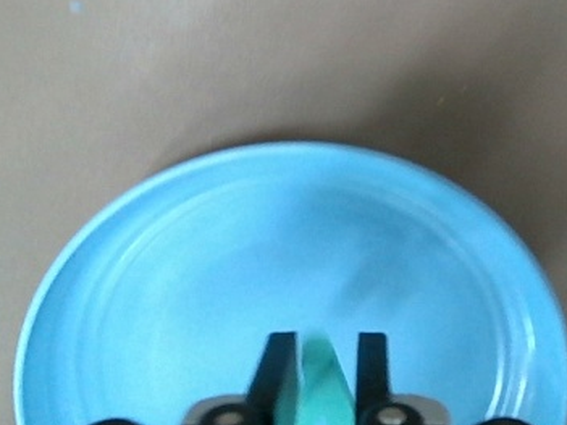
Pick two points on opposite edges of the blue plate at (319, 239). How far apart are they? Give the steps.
True size ~ 17.6 cm
Edges: (33, 302), (549, 286)
Apparent size = sqrt((549 - 33)**2 + (302 - 286)**2) = 516 px
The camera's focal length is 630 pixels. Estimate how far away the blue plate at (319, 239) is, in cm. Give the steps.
Distance = focal length * true size / apparent size = 630 * 17.6 / 516 = 21.5 cm
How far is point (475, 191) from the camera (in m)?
0.236
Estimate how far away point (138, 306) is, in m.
0.228
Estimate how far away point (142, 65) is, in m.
0.218
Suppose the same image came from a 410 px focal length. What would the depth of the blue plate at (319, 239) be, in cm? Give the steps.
Distance = focal length * true size / apparent size = 410 * 17.6 / 516 = 14.0 cm
